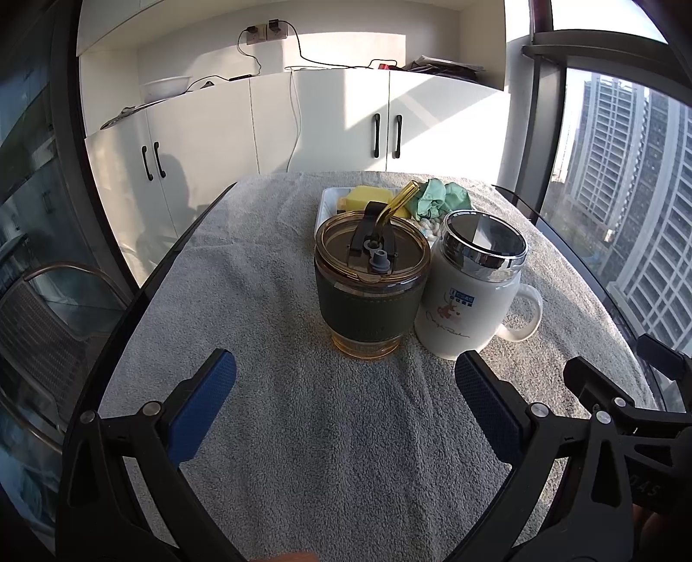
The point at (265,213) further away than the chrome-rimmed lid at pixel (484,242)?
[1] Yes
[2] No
[1]
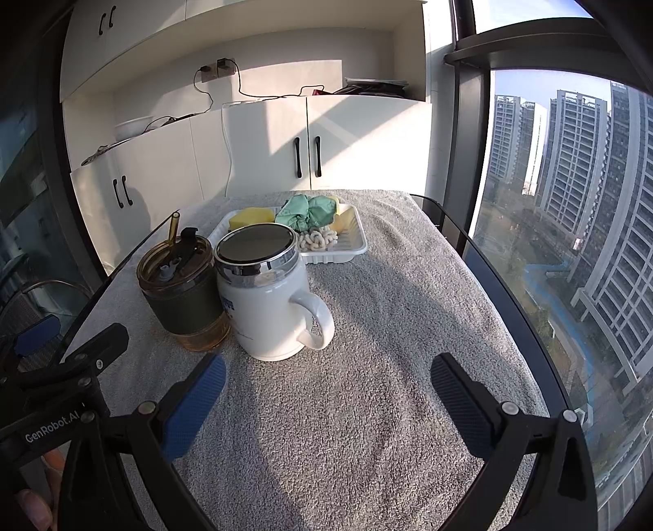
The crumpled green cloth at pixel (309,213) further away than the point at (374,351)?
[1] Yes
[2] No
[1]
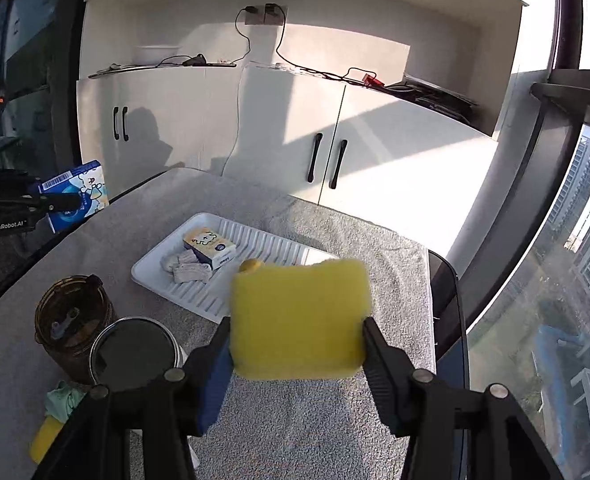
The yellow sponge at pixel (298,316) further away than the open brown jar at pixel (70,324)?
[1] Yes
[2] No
[2]
